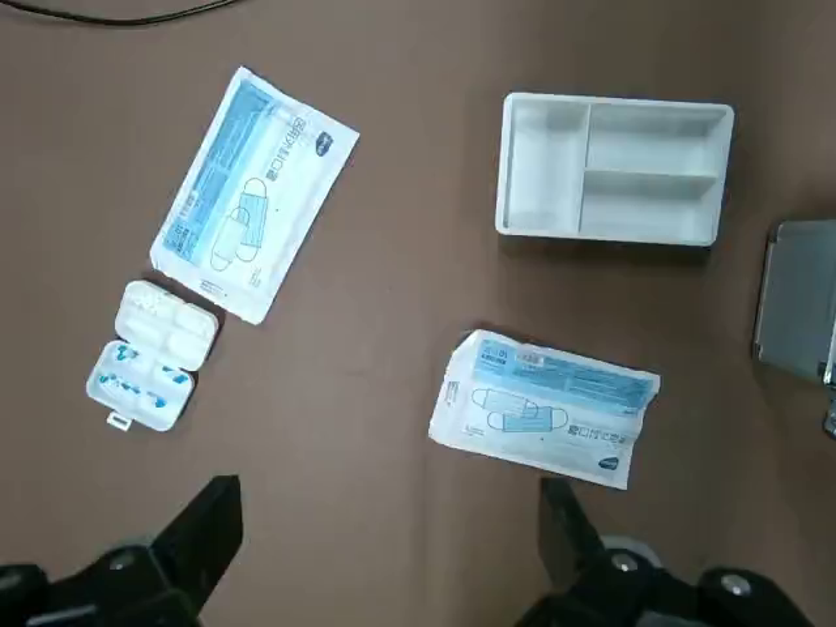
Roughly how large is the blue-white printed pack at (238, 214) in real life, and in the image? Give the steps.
Actual size ≈ 24.0 cm
Edges: (199, 291), (298, 101)
Size in pixels = √((298 - 199)² + (291 - 101)²) = 214 px
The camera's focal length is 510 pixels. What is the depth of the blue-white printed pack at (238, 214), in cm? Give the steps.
Depth = focal length · actual size / size in pixels = 510 · 24.0 / 214 = 57.2 cm
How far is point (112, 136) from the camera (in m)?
0.563
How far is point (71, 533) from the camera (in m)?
0.637
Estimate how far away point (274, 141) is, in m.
0.552
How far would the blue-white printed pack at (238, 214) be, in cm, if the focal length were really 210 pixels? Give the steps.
Depth = focal length · actual size / size in pixels = 210 · 24.0 / 214 = 23.6 cm
